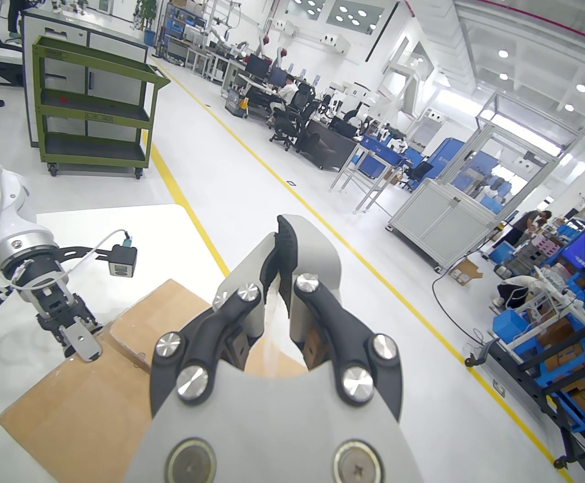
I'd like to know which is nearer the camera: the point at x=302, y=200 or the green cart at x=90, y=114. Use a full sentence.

Of the point at x=302, y=200 and the green cart at x=90, y=114, the shallower in depth is the green cart at x=90, y=114.

